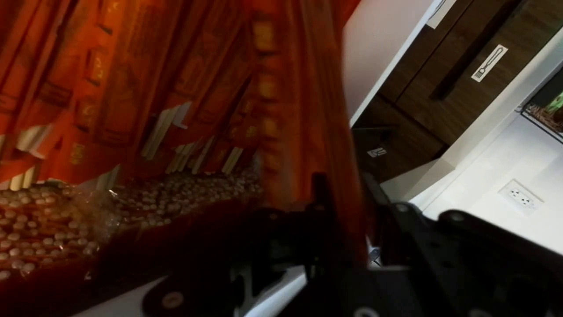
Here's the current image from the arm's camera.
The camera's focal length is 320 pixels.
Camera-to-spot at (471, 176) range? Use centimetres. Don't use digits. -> One hundred eighteen centimetres
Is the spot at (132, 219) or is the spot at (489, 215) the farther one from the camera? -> The spot at (489, 215)
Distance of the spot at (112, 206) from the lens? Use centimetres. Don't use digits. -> Twenty centimetres
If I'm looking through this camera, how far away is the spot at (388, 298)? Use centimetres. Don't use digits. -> Eight centimetres
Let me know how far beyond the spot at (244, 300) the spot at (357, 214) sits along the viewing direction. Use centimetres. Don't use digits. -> Four centimetres
